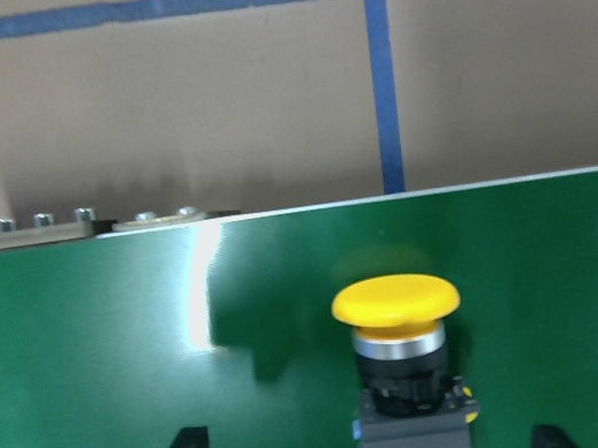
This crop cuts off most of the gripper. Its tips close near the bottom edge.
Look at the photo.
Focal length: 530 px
TCP correction for the yellow button: 0.006 meters to the right and 0.038 meters up
tool tip to the yellow button along axis: 0.017 meters
